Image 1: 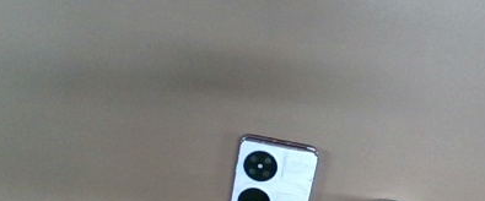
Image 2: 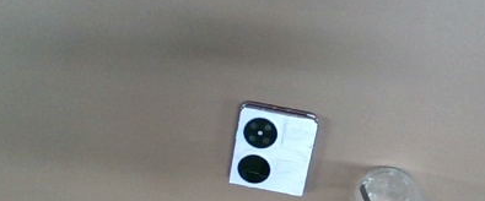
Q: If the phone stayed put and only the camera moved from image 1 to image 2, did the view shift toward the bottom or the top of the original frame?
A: the bottom
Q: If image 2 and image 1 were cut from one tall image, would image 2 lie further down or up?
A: down
